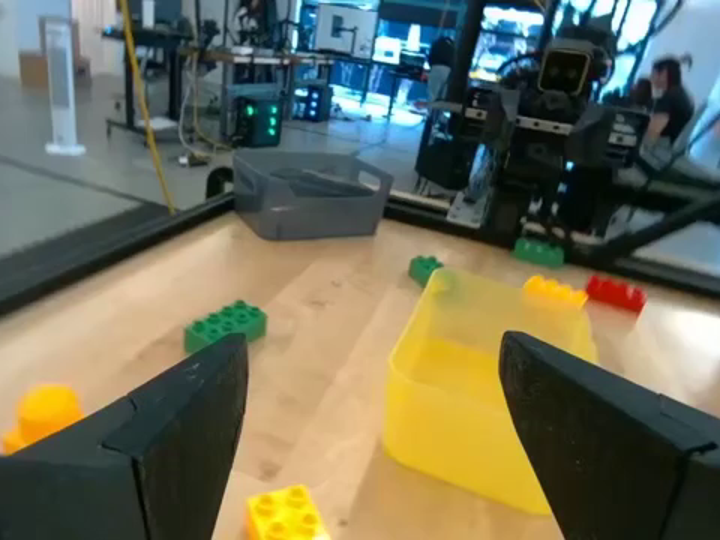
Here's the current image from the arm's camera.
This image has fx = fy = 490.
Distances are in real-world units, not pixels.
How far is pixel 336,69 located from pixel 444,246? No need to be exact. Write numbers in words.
one hundred sixty inches
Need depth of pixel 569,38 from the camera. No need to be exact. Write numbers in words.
twenty-one inches
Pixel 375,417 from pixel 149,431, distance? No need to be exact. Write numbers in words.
eleven inches
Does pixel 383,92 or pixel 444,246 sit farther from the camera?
pixel 383,92
